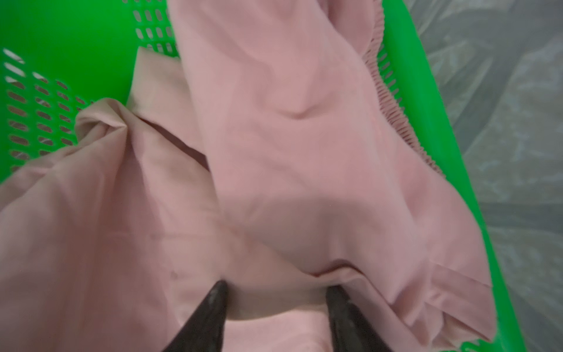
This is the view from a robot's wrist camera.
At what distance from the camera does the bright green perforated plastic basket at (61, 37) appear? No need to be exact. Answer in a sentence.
I'd estimate 12 cm.
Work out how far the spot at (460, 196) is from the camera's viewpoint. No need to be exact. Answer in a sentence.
The camera is 12 cm from the spot at (460, 196).
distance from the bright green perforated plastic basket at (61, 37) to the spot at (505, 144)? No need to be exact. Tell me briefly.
Straight line: 32 cm.
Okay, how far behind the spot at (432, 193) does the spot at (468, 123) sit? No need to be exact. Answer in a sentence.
The gap is 6 cm.
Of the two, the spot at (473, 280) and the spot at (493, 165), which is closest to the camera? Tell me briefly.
The spot at (473, 280), by the look of it.
